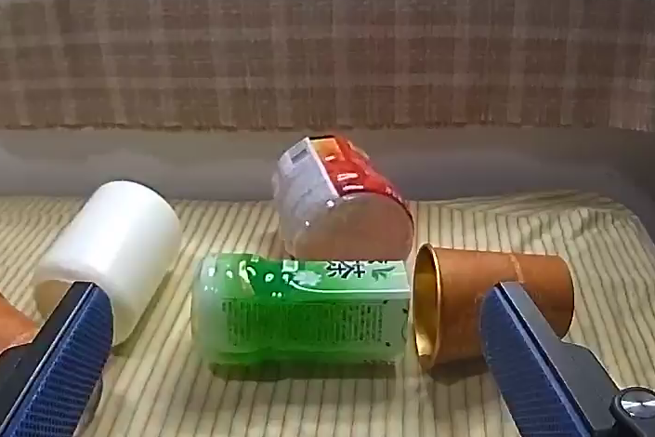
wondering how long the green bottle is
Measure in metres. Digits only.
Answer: 0.112
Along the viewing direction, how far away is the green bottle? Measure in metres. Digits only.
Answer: 0.287
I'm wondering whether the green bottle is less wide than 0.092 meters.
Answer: yes
